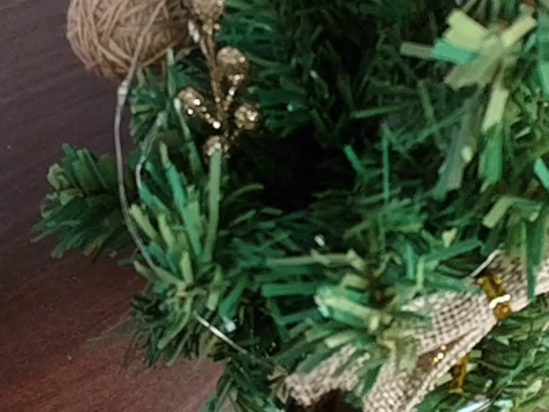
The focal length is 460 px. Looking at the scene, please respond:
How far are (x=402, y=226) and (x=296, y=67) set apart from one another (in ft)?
0.231

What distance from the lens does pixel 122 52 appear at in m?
0.157

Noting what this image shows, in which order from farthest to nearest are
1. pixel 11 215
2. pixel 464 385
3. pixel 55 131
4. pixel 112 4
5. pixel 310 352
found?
pixel 55 131
pixel 11 215
pixel 112 4
pixel 464 385
pixel 310 352

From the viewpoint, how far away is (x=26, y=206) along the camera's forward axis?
286 mm

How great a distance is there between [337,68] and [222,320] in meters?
0.082

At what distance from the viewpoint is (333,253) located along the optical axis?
8.4cm

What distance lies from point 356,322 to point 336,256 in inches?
0.49

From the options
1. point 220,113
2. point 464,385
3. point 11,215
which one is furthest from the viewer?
point 11,215

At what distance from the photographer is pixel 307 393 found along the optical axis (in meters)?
0.081

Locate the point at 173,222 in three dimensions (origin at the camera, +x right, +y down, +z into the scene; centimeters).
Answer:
(-1.9, 0.3, 8.6)

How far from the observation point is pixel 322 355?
0.076 m

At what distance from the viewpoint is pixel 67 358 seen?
260 mm

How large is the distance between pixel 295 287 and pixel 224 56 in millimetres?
68

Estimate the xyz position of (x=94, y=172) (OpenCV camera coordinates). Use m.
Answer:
(-0.058, -0.010, 0.140)

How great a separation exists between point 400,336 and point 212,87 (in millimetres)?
86

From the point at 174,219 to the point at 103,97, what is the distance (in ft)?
0.934

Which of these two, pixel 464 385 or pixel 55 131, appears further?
pixel 55 131

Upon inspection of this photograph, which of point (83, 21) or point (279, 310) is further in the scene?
point (83, 21)

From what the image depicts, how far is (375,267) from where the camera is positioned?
77 millimetres

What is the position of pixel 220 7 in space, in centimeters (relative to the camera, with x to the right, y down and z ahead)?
(-1.4, -5.0, 10.8)

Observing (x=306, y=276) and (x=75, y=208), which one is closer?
(x=306, y=276)

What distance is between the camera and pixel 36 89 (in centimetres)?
31.9

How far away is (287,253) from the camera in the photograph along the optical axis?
8.7cm
